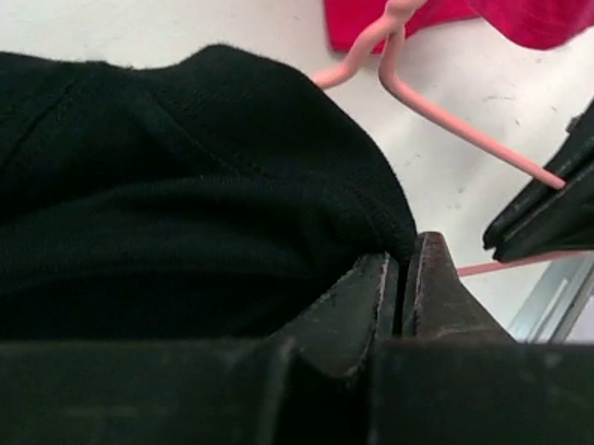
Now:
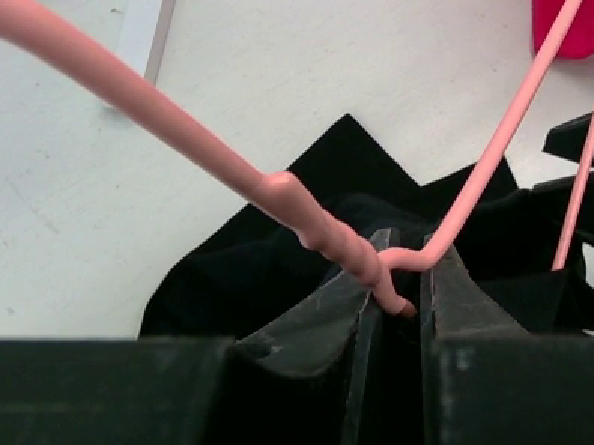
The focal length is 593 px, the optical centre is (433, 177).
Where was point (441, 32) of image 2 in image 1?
[226, 24]
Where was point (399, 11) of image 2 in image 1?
out of view
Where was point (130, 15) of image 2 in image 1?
out of view
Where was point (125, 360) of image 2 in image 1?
on the gripper
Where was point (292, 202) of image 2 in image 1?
moved
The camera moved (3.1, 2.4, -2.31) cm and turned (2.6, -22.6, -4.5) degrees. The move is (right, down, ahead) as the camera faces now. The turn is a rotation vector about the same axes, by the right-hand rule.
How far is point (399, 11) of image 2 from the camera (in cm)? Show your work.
Match in image 1: out of view, so can't triangulate
Depth by eye ≈ 54.1 cm
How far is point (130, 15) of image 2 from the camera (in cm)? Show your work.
Match in image 1: out of view, so can't triangulate
Depth by eye ≈ 49.2 cm
